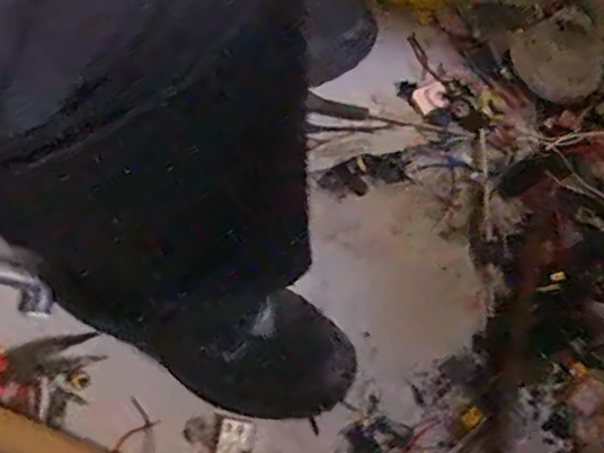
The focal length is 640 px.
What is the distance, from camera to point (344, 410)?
1.840ft

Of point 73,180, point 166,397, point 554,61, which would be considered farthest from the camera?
point 554,61

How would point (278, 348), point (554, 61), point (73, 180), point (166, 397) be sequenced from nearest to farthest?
point (73, 180) < point (278, 348) < point (166, 397) < point (554, 61)

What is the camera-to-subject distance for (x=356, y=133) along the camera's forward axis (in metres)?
0.64

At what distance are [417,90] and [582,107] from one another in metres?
0.17

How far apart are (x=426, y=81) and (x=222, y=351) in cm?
34.5

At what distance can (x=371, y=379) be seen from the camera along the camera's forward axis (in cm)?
56.7

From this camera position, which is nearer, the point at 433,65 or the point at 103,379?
the point at 103,379

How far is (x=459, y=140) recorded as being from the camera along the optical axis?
632mm

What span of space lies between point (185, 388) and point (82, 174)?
0.706 ft

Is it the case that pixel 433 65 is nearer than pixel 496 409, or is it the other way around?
pixel 496 409

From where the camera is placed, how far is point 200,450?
561mm

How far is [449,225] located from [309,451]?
23.7cm

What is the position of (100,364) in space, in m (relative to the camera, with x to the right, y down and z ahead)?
(-0.177, 0.121, 0.595)

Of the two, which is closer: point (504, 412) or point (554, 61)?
point (504, 412)

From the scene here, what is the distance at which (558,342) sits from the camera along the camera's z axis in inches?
21.75

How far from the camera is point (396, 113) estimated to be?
64.4cm

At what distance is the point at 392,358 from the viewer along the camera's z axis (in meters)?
0.57

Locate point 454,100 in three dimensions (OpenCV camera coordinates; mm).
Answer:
(160, -132, 645)

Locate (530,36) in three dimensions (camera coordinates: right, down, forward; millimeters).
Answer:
(245, -204, 652)

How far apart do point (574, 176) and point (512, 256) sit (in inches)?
4.09

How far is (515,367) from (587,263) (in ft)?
0.39

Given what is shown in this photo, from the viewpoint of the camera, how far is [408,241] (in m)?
0.61
